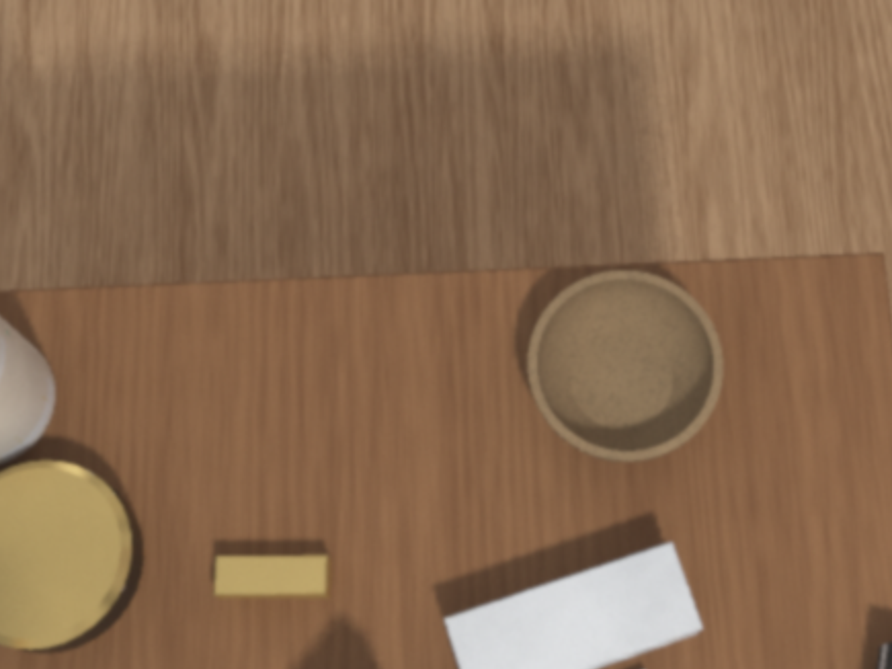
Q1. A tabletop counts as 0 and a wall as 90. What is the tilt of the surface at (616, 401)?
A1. approximately 0 degrees

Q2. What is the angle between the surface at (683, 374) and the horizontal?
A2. approximately 43 degrees

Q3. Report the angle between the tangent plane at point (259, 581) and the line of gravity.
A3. approximately 89 degrees

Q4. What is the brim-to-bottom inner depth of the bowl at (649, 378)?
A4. approximately 3.0 centimetres

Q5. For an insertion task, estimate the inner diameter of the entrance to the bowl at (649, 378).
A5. approximately 8.4 centimetres

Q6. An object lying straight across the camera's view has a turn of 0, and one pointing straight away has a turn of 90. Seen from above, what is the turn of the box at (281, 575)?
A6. approximately 1 degree

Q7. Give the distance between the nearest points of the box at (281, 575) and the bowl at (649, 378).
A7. approximately 11.9 centimetres

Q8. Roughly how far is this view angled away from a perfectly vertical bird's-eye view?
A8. approximately 15 degrees

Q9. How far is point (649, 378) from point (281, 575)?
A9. approximately 19.9 centimetres

